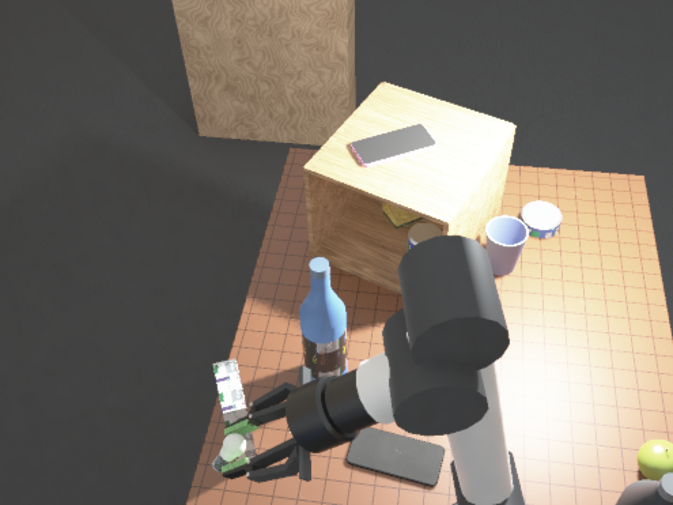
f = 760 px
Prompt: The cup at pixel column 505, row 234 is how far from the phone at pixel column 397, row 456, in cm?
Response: 52 centimetres

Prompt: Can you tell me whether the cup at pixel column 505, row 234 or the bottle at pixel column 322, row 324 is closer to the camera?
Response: the bottle

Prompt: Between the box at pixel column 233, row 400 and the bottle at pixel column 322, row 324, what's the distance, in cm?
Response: 18 centimetres

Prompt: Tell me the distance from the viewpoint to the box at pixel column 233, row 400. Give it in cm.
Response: 114 centimetres

